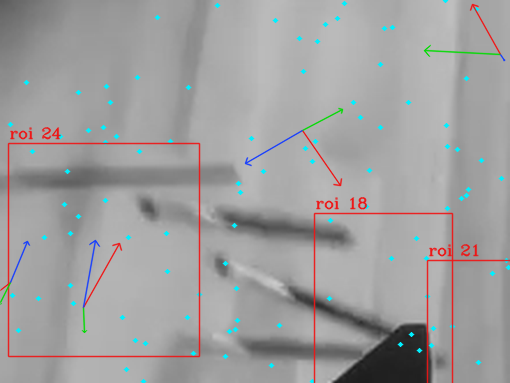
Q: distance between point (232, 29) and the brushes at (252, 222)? 14.0 cm.
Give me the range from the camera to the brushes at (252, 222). 50.2 cm.
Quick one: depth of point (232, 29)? 54.4 cm.
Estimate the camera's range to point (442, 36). 55.2 cm.
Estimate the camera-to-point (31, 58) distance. 52.9 cm.
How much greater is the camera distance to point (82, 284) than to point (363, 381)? 40.1 cm.
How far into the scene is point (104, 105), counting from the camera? 52.2 cm.
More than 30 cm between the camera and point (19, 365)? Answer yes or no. Yes.
